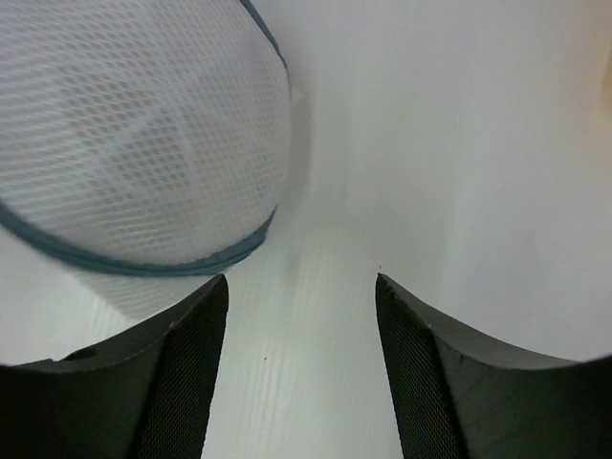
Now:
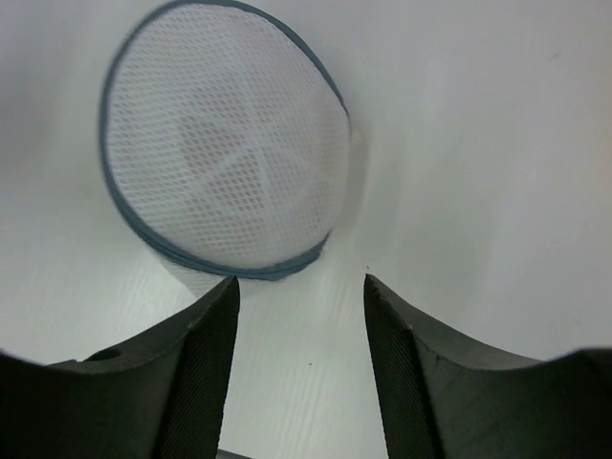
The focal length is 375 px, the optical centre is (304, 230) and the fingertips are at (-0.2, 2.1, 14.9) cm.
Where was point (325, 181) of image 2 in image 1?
[265, 148]
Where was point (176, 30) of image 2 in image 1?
out of view
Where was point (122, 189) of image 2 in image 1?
out of view
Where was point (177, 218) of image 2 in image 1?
[70, 208]
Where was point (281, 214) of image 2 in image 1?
[214, 192]
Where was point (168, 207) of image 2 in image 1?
[55, 193]
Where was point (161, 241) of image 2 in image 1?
[50, 241]
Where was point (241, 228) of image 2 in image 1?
[162, 213]
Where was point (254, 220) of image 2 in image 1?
[179, 202]
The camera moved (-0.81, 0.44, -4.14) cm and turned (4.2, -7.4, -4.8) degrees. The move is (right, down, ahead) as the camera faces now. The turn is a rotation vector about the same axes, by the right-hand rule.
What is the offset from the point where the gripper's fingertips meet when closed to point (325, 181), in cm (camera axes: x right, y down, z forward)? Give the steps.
Same point in image 1: (265, 148)
Lens distortion: small
Without the rotation = (265, 148) rotated by (-4.2, 7.4, 4.8) degrees = (319, 176)
Disparity in x = 319 - 325 = -6 px, too small to triangulate
Estimated depth ≈ 24.0 cm
Right of the camera = (x - centre x) * depth / focal length = (325 - 304) * 24.0 / 375 = 1.3 cm
Down from the camera = (y - centre y) * depth / focal length = (181 - 230) * 24.0 / 375 = -3.1 cm
From the fingertips = (right, down, depth) - fingertips = (1.3, -3.1, 24.0) - (-0.2, 2.1, 14.9) = (1.5, -5.2, 9.1) cm
Between the fingers? no
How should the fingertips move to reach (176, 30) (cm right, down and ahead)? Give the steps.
Same point in image 1: out of view, so can't triangulate
Estimated depth ≈ 19.2 cm
Right of the camera ≈ -6.6 cm
Down from the camera ≈ -10.4 cm
From the fingertips = (right, down, depth) - fingertips = (-6.6, -10.4, 19.2) - (-0.2, 2.1, 14.9) = (-6.4, -12.5, 4.3) cm
Between the fingers? no
